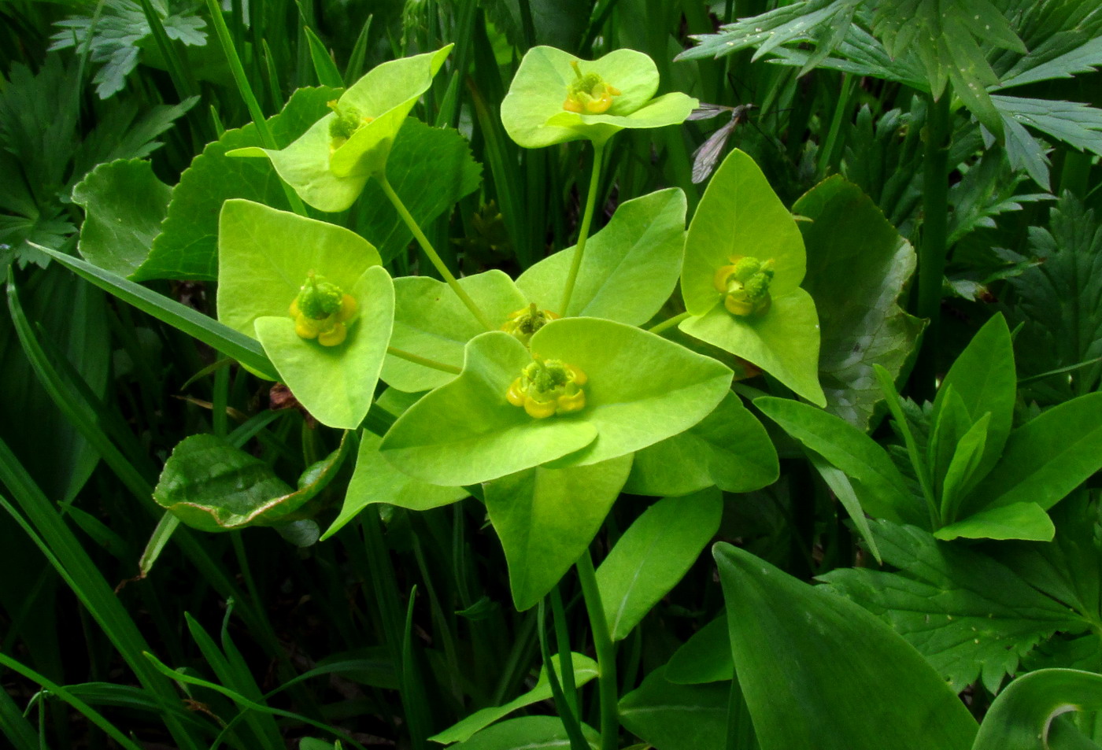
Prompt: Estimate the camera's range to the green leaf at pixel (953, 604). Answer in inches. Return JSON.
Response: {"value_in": 5.4}

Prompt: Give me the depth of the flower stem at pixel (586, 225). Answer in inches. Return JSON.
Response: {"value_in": 5.2}

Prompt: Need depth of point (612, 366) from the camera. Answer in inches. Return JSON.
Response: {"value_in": 4.6}

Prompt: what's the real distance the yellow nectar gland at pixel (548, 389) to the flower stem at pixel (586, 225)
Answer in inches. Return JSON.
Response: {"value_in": 1.1}

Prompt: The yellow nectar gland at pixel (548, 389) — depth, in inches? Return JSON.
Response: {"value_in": 4.5}

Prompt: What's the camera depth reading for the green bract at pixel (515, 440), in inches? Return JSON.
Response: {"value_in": 4.5}

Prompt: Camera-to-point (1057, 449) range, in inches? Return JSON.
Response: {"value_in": 5.6}

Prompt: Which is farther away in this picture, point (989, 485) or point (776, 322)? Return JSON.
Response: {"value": "point (989, 485)"}

